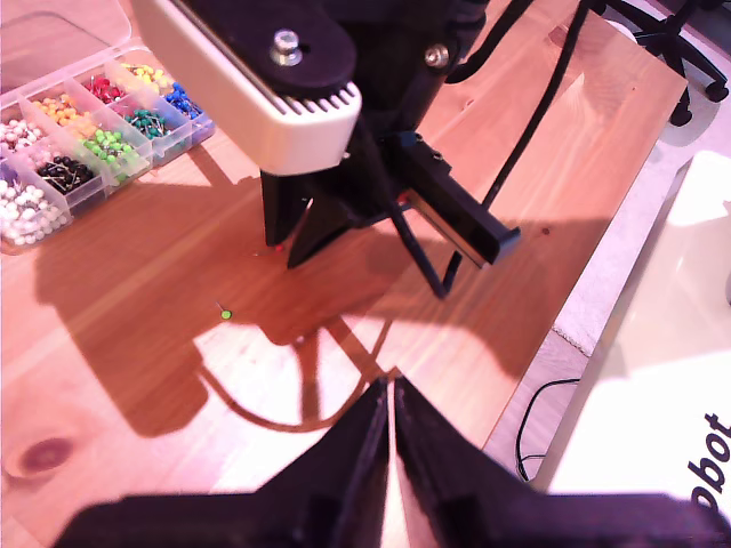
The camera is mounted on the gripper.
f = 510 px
> What's the distance from my viewpoint to the point at (211, 250)?
It's 25.8 centimetres away.
> Let me know the depth of the point at (624, 142).
Looks like 42.5 centimetres.
> How far into the scene is the point at (117, 351), counting from the camera?
The depth is 22.1 centimetres.
> Could you estimate how much farther the point at (618, 384) is from the camera than the point at (288, 139)?
Depth difference is 16.5 centimetres.
> depth of the point at (442, 388)
Depth: 26.1 centimetres.
> How much is the distance from the point at (117, 351) to the point at (618, 384)?
Close to 25.9 centimetres.
